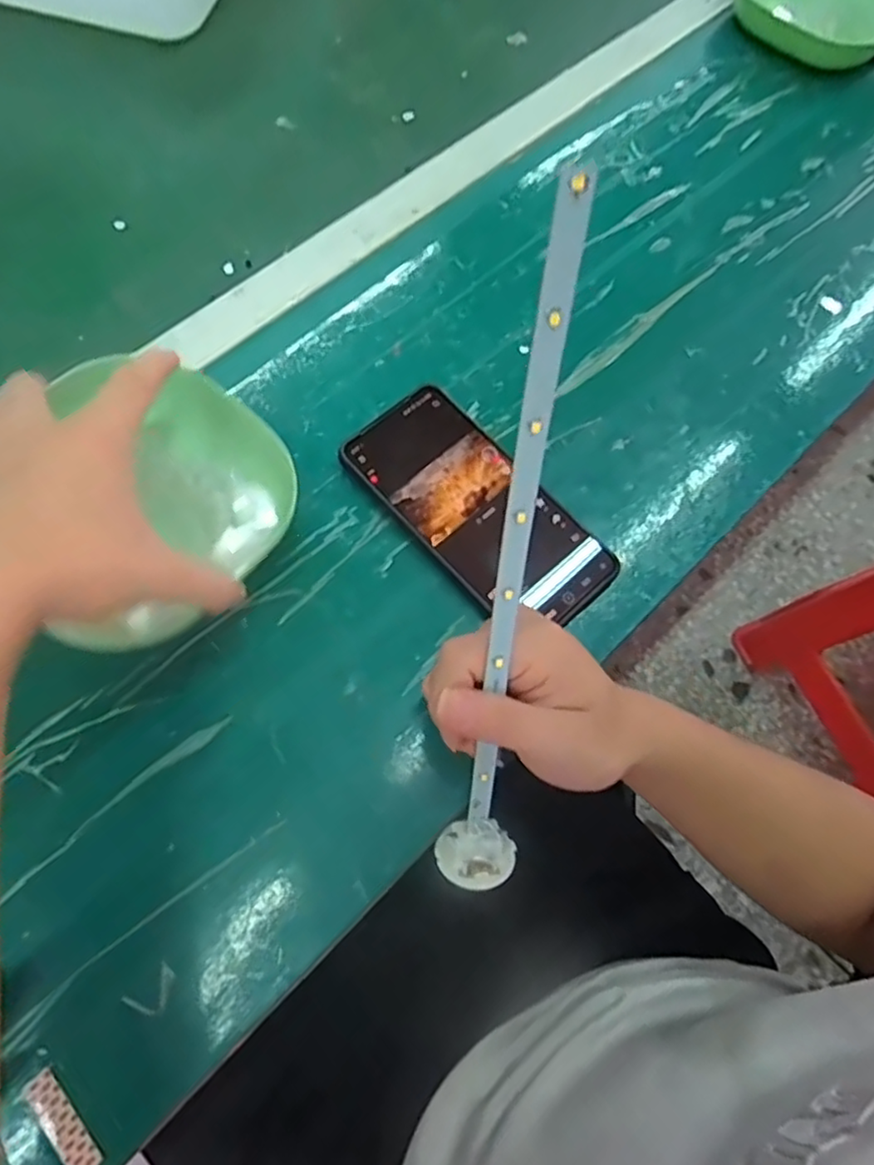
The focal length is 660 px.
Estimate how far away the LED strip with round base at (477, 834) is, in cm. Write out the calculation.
Edges: (568, 168), (481, 891)
Physical size across the view ~ 27.5 cm
Apparent size = sqrt((568 - 481)**2 + (891 - 168)**2) = 728 px
Depth = focal length * physical size / apparent size = 660 * 27.5 / 728 = 24.9 cm
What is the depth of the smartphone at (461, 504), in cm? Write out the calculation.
Edges: (383, 413), (582, 612)
Physical size across the view ~ 16.2 cm
Apparent size = sqrt((582 - 383)**2 + (612 - 413)**2) = 281 px
Depth = focal length * physical size / apparent size = 660 * 16.2 / 281 = 38.0 cm
